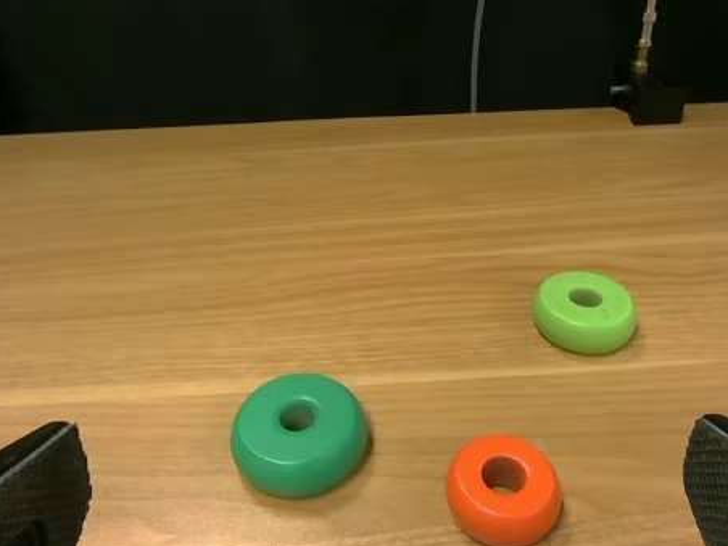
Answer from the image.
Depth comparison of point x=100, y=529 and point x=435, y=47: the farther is point x=435, y=47.
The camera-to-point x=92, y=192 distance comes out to 49.9 cm.
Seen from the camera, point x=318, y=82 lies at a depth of 69.2 cm.
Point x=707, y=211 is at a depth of 43.4 cm.
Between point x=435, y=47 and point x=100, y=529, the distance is 57.1 cm.
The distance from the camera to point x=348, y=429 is 26.6 cm.
